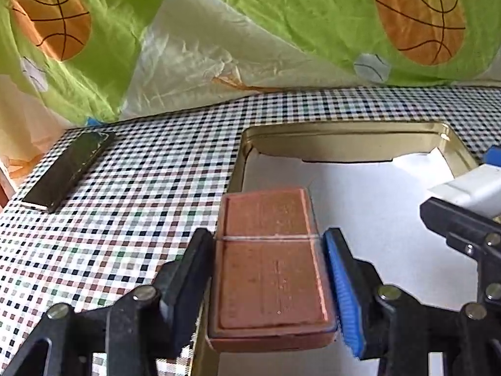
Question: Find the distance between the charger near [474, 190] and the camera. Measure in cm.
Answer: 12.4 centimeters.

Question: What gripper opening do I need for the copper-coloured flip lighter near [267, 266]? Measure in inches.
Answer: 1.6 inches.

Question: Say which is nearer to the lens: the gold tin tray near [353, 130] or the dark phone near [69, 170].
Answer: The gold tin tray.

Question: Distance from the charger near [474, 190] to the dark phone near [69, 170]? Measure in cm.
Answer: 41.0 centimeters.

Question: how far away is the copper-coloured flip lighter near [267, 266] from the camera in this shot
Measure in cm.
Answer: 10.2 centimeters.

